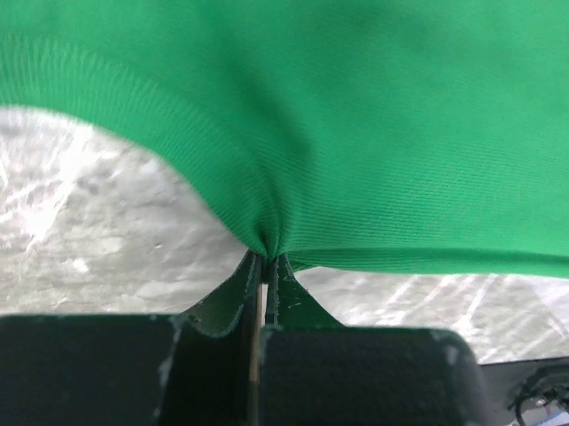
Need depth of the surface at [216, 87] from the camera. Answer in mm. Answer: 129 mm
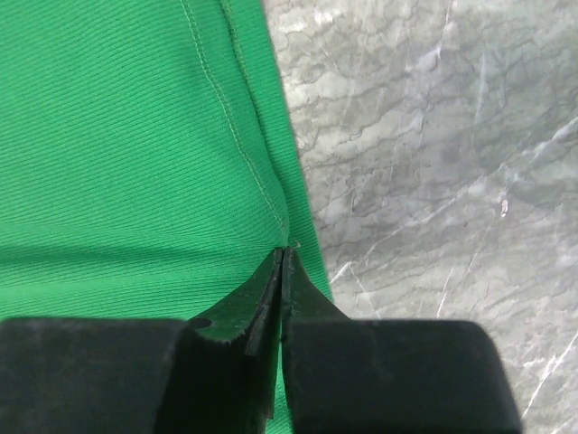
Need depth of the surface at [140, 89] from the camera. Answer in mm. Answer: 147 mm
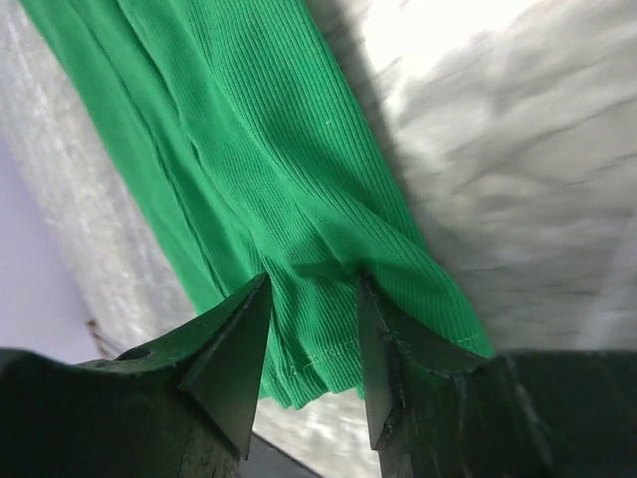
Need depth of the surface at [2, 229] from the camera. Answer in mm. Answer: 532 mm
